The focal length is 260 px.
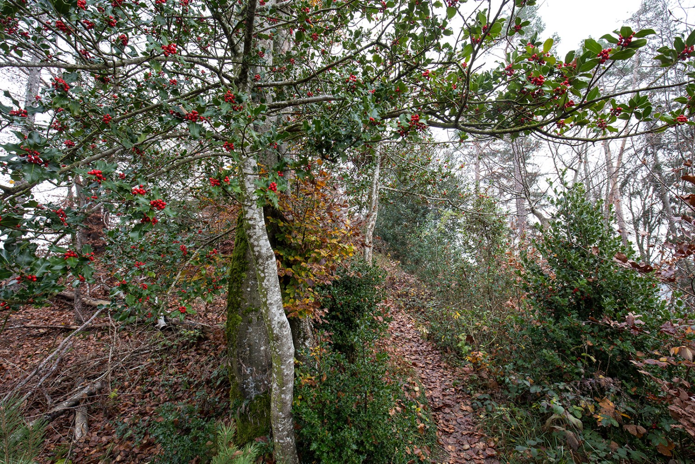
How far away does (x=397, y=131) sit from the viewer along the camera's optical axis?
2.17 metres

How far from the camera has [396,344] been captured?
5582mm

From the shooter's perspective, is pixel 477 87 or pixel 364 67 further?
pixel 364 67

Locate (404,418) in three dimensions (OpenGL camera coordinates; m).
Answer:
(0.67, -2.18, -3.07)

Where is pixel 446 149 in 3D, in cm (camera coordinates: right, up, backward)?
(511, 425, -1359)

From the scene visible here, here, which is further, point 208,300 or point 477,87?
point 208,300

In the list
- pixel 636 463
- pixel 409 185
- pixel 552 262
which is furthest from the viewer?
pixel 409 185

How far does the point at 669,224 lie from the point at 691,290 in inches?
200

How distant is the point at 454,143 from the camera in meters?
2.73

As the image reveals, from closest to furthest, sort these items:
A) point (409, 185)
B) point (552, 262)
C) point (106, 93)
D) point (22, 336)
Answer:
point (106, 93)
point (552, 262)
point (22, 336)
point (409, 185)

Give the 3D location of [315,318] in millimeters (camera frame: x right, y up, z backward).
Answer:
(-454, -1211, -3707)

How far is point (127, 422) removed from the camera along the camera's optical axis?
3621mm

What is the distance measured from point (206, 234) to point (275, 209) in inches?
92.8

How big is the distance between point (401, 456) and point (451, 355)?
2.94m

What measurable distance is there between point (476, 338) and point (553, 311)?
1.73 m

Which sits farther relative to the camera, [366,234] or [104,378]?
[366,234]

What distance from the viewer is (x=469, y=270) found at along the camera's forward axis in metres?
6.39

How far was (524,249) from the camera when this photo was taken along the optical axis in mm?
5051

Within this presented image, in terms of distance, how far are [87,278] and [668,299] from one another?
549cm

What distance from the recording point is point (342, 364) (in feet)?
11.3

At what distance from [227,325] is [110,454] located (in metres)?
2.19

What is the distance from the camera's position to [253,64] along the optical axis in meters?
2.18

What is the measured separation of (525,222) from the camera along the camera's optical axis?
453 inches
